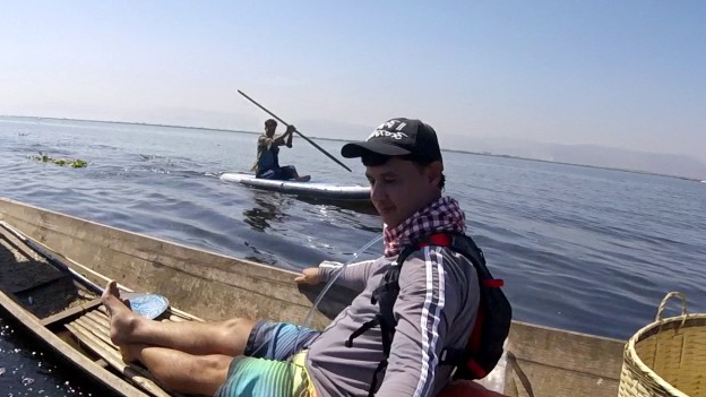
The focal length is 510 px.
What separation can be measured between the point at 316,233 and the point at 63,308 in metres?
7.97

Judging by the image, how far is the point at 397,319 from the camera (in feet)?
7.91

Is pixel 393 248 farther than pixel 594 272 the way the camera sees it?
No

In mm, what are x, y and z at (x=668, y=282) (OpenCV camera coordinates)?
(7432, 2008, 12792)

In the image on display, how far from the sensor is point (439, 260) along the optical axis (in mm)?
2367

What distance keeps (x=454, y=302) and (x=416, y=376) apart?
382 millimetres

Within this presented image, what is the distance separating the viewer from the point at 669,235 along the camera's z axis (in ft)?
70.8

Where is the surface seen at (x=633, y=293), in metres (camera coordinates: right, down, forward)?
(5.86, 2.02, 11.30)

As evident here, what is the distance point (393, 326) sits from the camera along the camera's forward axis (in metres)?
2.53

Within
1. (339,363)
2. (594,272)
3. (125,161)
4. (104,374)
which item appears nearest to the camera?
(339,363)

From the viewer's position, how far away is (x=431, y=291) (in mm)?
2276

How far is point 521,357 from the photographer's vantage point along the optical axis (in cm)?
400

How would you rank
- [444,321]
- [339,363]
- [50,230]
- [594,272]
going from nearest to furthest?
[444,321] → [339,363] → [50,230] → [594,272]

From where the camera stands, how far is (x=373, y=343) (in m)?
2.64

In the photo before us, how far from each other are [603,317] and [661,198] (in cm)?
4625

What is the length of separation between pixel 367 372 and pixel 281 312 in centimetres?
231

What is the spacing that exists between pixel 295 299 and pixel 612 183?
75022 mm

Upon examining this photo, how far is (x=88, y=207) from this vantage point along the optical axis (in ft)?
43.0

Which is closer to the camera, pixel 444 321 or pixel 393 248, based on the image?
pixel 444 321

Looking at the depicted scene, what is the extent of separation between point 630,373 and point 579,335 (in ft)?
3.75

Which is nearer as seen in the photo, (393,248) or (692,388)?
(393,248)

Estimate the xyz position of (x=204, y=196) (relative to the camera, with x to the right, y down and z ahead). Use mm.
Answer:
(-5017, -57, 16608)

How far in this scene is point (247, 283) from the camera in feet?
16.5
